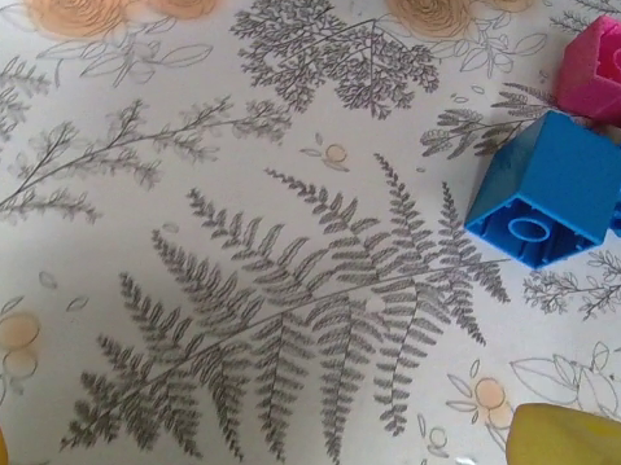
- If the photo were a map with north at the top, would the loose pink brick at pixel (611, 69) be south of the loose blue brick at pixel (546, 192)?
= no
- If you read the photo like a line of English text, does the loose pink brick at pixel (611, 69) come before or after the middle?
= after
